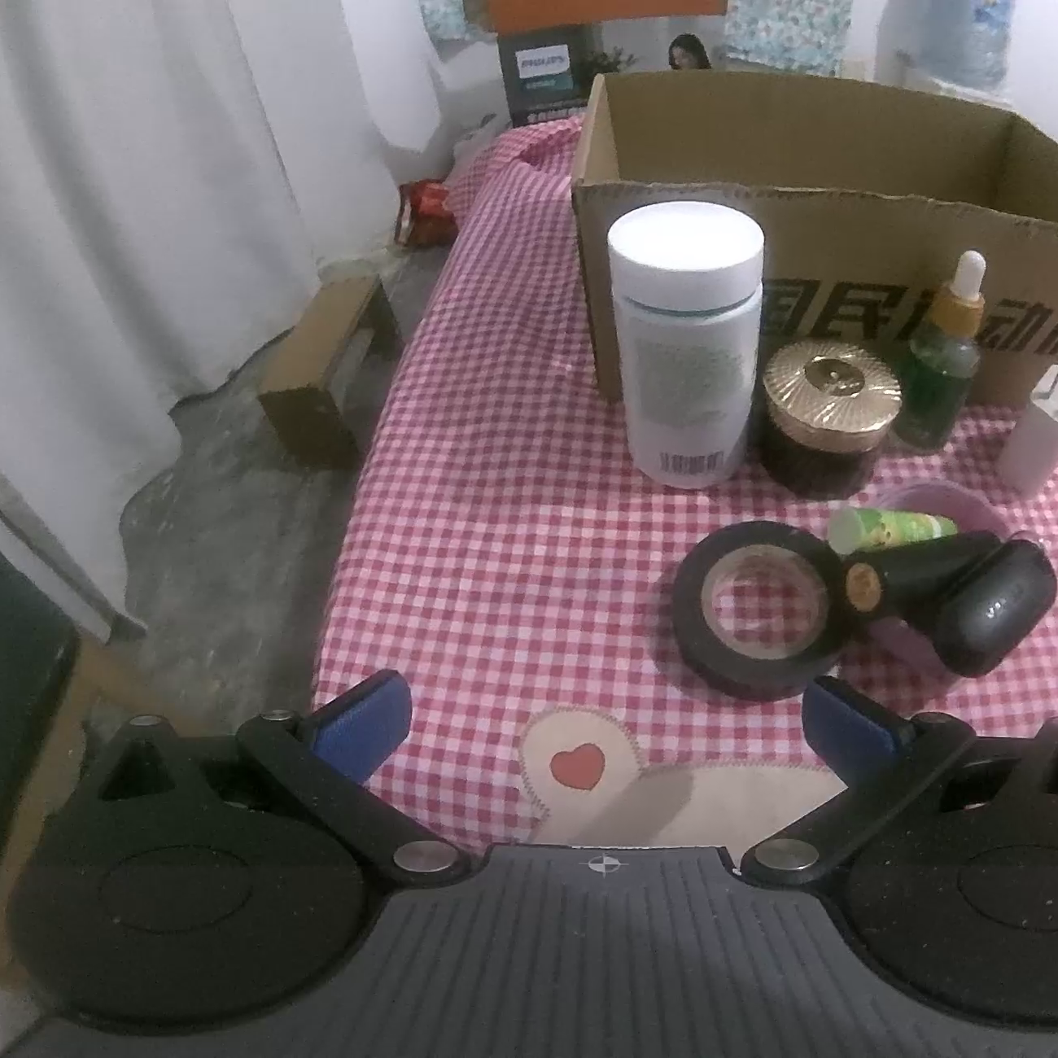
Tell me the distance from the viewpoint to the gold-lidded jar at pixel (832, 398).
Around 23.3 cm.
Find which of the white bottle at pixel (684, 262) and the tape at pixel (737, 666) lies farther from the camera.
The tape lies farther out.
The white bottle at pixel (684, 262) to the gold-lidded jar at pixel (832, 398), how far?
Straight line: 9.1 cm.
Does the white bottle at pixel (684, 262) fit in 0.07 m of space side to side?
Yes.
